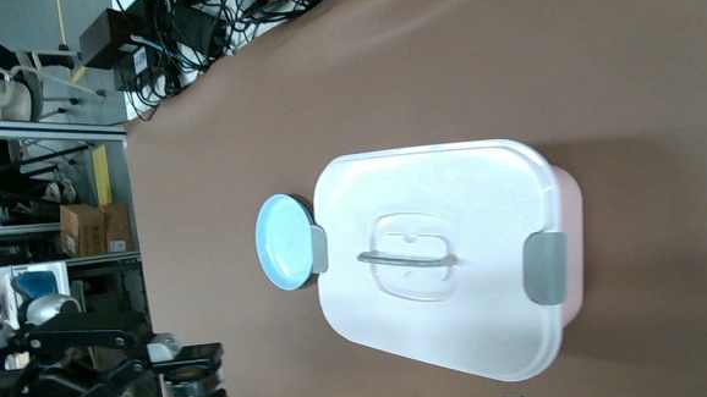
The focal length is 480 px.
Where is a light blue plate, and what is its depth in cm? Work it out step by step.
Position in the image: (284, 232)
Opposite edges: (284, 194), (284, 288)
Size in the image = 288 - 194 = 94 px
True size ≈ 18.2 cm
Depth = focal length * true size / size in the image = 480 * 18.2 / 94 = 92.9 cm
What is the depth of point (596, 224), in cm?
54.0
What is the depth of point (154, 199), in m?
1.312
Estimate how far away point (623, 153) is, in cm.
51.5
